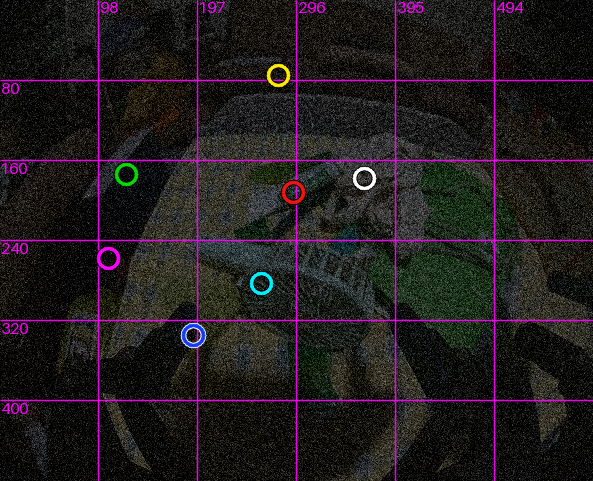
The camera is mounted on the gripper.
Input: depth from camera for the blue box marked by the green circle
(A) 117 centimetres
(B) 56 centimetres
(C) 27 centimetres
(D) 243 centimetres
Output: (B) 56 centimetres
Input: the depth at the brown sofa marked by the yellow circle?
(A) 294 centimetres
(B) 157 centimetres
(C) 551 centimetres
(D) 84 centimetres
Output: (D) 84 centimetres
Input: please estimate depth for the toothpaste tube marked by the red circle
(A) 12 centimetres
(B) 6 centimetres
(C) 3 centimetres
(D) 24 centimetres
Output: (D) 24 centimetres
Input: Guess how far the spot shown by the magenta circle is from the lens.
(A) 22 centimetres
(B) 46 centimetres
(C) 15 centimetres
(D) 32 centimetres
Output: (B) 46 centimetres
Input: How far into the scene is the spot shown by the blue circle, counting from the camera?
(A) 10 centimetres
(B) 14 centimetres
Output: (A) 10 centimetres
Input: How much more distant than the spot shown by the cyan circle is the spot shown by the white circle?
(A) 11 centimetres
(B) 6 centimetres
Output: (A) 11 centimetres
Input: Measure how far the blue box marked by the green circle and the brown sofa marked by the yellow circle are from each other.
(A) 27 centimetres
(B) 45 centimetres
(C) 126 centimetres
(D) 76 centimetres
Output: (D) 76 centimetres
